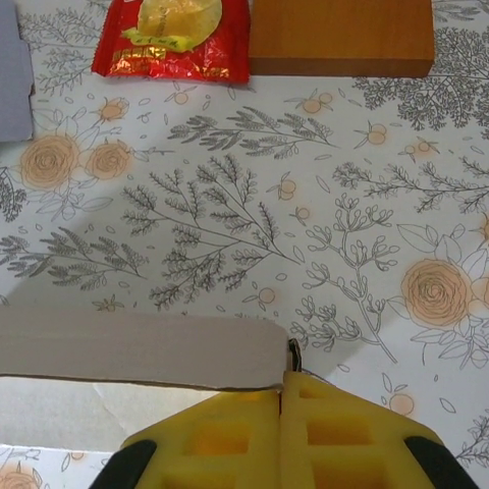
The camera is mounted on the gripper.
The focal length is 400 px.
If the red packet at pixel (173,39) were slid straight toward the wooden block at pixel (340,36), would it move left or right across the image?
right
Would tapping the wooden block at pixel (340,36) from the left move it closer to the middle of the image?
no
